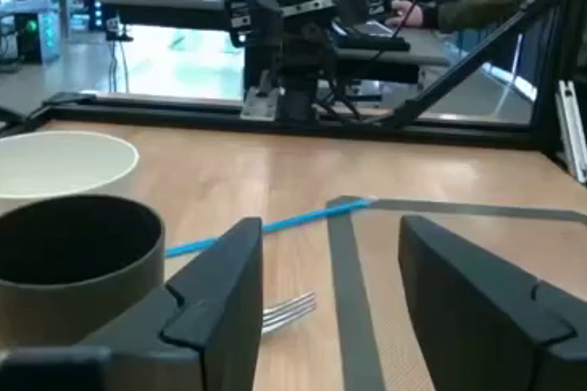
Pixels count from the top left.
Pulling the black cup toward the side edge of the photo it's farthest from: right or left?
right
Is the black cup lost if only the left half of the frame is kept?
no
